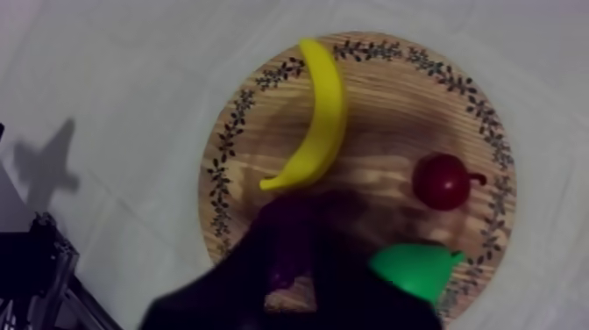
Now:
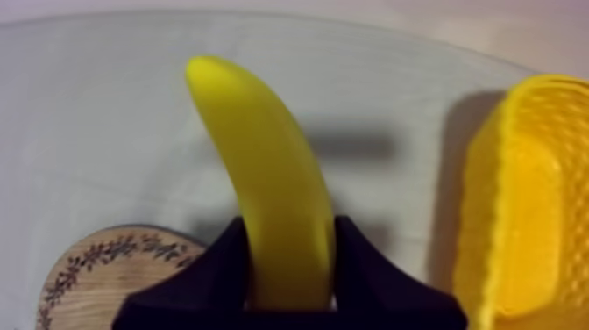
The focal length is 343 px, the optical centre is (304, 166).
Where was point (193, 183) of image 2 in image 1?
[460, 27]
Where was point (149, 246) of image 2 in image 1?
[415, 57]
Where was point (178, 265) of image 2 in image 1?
[439, 82]
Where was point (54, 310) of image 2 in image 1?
[264, 94]
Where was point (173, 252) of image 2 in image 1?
[438, 69]
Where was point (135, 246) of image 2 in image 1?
[399, 53]
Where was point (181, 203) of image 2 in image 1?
[448, 37]
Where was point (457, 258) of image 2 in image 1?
out of view
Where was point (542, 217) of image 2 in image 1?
out of view
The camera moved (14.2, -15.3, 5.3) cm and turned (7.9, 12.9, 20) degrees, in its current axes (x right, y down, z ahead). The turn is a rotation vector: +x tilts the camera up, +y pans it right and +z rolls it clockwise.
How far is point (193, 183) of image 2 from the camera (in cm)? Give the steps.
Same point in image 1: (460, 27)
Lens distortion: too large to triangulate
Depth ≈ 30.4 cm
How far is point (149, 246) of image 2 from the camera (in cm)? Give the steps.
Same point in image 1: (415, 57)
Lens distortion: too large to triangulate
Depth ≈ 28.1 cm
